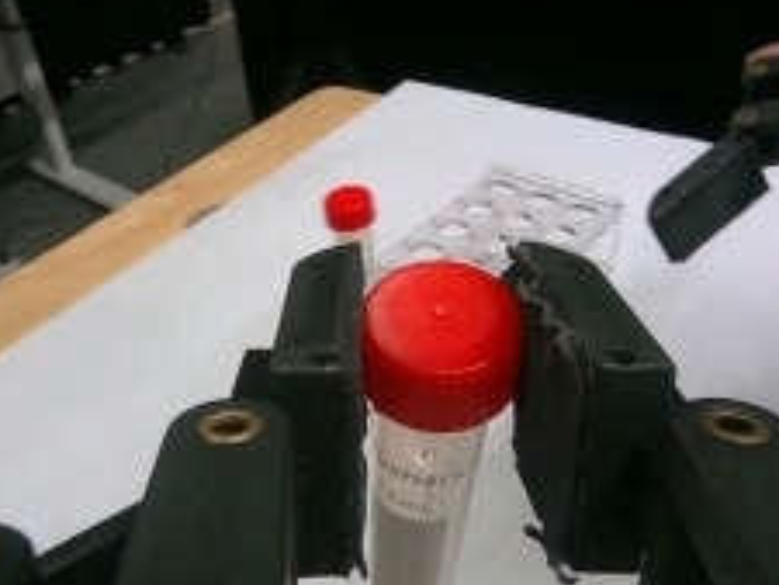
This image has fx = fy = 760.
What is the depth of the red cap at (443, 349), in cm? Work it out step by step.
Actual span ≈ 2.0 cm
Edges: (443, 261), (443, 430)
Span in the image = 430 - 261 = 169 px
Distance from the camera = focal length × actual span / span in the image = 760 × 2.0 / 169 = 9.0 cm
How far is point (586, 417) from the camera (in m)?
0.07
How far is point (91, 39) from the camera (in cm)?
235.4
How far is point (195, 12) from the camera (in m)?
2.64
